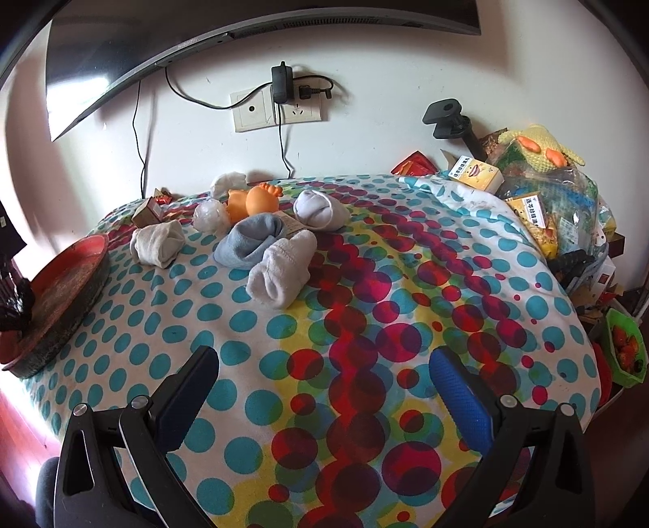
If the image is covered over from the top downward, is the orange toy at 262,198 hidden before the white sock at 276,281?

Yes

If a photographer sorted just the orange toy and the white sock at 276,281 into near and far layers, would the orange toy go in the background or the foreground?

The background

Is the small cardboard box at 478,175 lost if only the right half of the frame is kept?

No

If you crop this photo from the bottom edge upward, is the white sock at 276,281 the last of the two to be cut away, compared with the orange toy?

No

